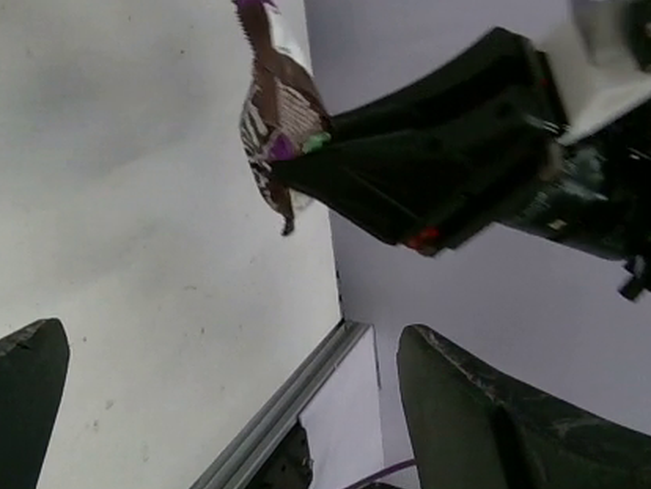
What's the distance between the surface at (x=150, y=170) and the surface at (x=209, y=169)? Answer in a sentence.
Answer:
The surface at (x=150, y=170) and the surface at (x=209, y=169) sit about 6.7 cm from each other.
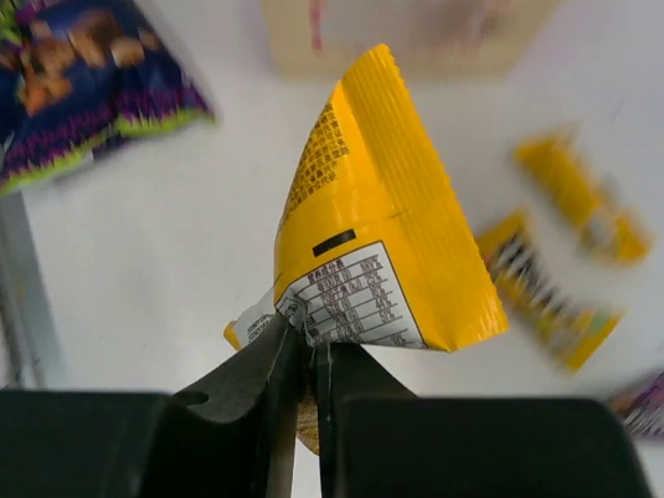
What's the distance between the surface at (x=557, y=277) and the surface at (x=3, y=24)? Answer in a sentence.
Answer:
The surface at (x=557, y=277) and the surface at (x=3, y=24) sit about 48.0 cm from each other.
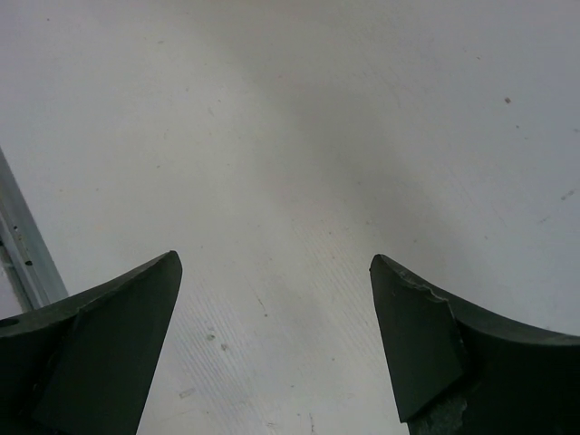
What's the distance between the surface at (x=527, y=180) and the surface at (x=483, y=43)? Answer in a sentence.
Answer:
The surface at (x=527, y=180) and the surface at (x=483, y=43) sit about 15.6 cm from each other.
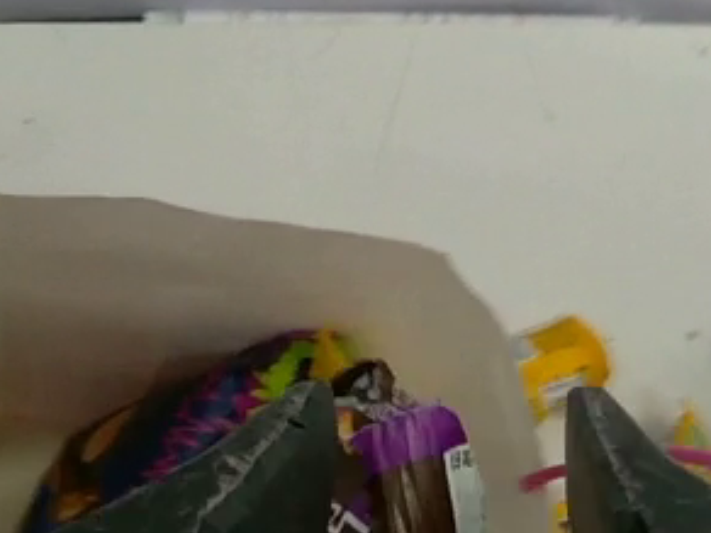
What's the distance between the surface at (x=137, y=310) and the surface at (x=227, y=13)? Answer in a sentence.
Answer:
The surface at (x=137, y=310) and the surface at (x=227, y=13) sit about 32.6 cm from each other.
